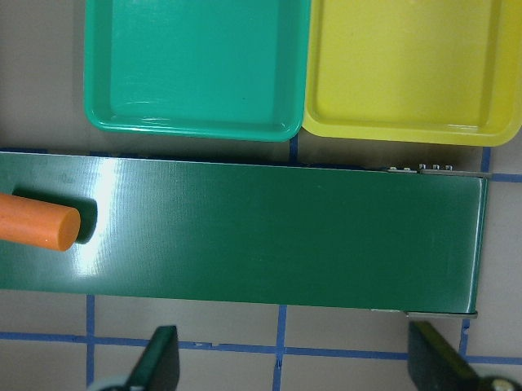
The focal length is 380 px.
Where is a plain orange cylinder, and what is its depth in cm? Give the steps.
Position in the image: (29, 221)
Edge pixels: (32, 245), (41, 201)
Span in pixels = √((41 − 32)² + (245 − 201)²) = 45 px
Actual span ≈ 4.5 cm
Distance from the camera = focal length × actual span / span in pixels = 380 × 4.5 / 45 = 38.0 cm
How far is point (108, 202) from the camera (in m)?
0.407
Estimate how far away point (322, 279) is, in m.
0.413
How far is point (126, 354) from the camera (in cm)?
49.2
